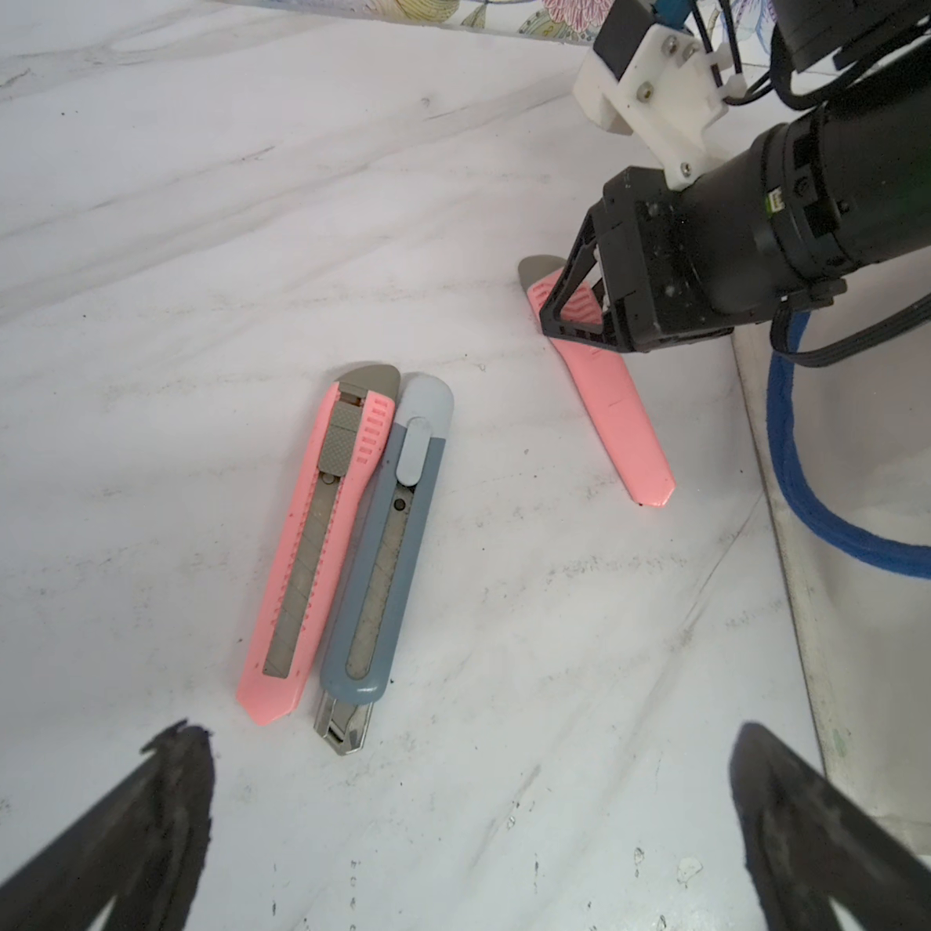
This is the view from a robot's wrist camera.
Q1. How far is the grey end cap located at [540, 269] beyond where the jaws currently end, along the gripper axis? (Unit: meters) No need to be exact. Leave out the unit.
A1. 0.29

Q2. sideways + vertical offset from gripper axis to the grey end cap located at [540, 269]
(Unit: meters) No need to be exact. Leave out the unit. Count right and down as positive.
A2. 0.04, -0.04

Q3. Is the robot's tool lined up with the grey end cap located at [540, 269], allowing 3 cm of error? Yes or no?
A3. no

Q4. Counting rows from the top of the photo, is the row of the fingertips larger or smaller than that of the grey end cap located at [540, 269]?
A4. larger

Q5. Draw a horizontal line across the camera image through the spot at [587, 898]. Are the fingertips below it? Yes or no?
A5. no

